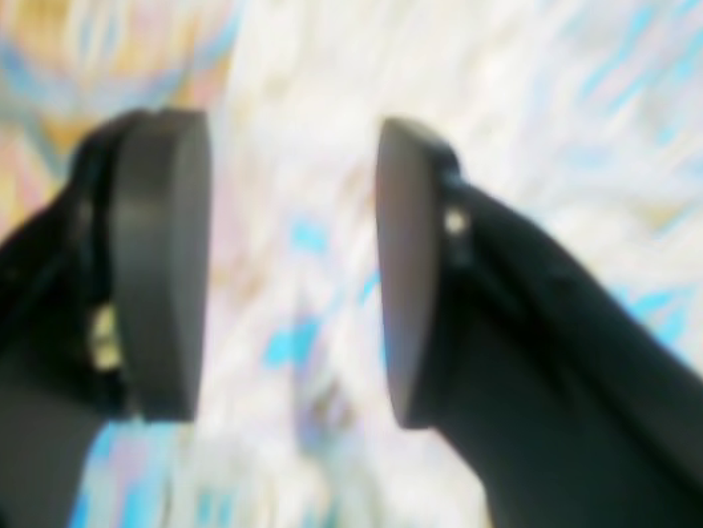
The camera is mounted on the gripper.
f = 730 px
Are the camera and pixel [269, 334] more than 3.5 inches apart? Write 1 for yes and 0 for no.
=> 1
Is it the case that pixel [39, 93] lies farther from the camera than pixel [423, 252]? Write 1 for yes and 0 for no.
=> 1
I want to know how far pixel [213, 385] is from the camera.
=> Around 7.8 inches.
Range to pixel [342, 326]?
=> Around 8.1 inches.
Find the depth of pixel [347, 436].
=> Around 8.0 inches.
